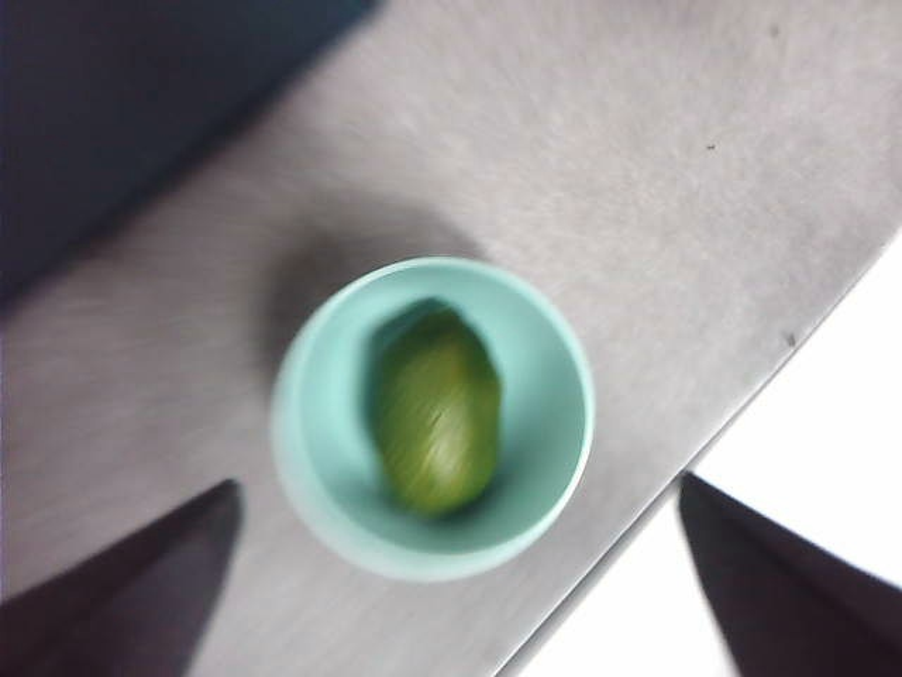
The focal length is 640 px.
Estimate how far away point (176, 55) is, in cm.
27.9
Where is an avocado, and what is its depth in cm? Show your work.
Location: (437, 387)
Edges: (436, 301), (436, 515)
Apparent size = 515 − 301 = 214 px
Actual size ≈ 9.0 cm
Distance from the camera = focal length × actual size ÷ apparent size = 640 × 9.0 ÷ 214 = 26.9 cm
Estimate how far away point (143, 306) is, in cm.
27.8
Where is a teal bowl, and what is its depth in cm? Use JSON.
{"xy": [333, 433], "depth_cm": 27.2}
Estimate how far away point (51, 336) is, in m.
0.270
